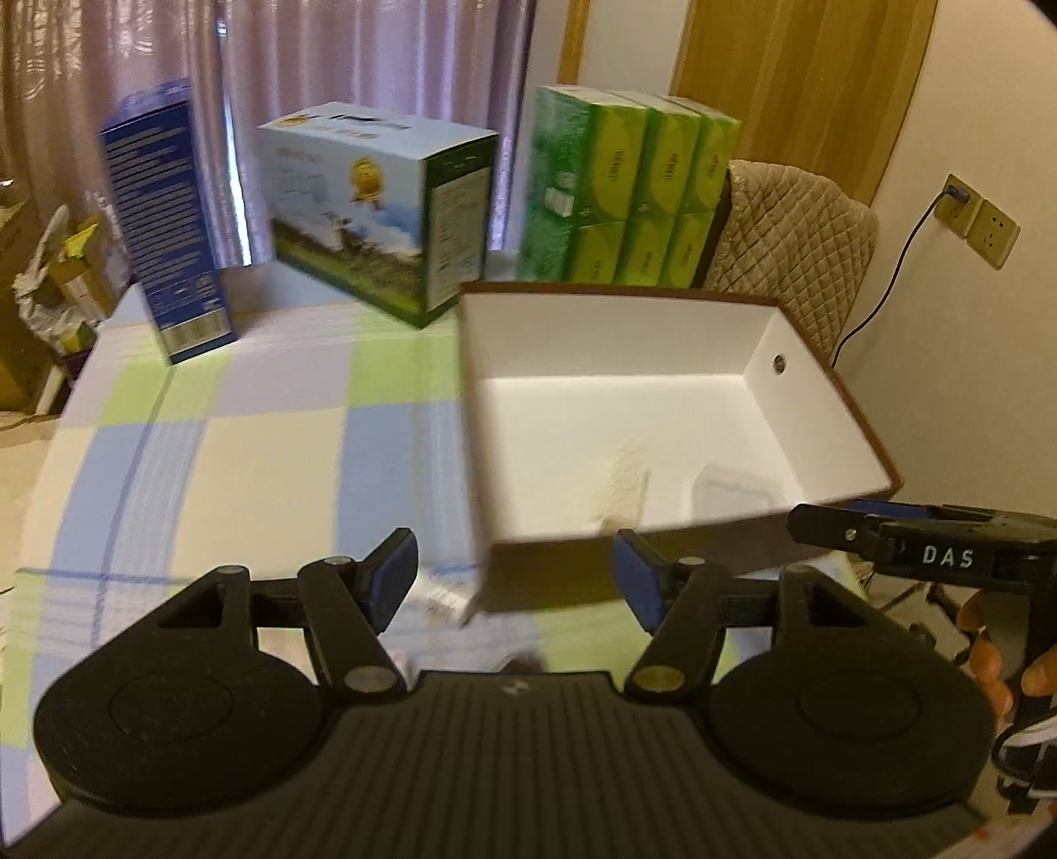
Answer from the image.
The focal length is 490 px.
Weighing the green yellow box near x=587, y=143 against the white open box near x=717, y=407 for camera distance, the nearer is the green yellow box.
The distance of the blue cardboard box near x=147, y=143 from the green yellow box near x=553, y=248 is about 0.428 meters.
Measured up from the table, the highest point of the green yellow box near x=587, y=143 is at 0.263 meters.
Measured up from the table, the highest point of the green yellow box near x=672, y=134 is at 0.262 meters.
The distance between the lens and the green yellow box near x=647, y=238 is 0.542 meters.
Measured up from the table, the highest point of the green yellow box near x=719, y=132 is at 0.265 meters.
